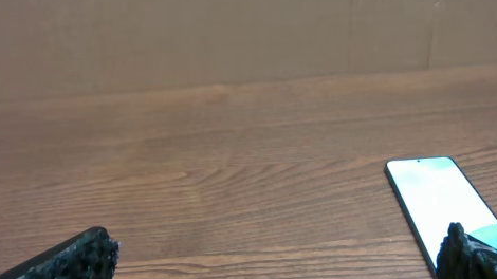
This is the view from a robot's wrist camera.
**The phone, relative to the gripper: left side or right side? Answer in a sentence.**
I'd say right.

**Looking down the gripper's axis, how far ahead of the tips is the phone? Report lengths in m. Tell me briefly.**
0.190 meters in the pointing direction.

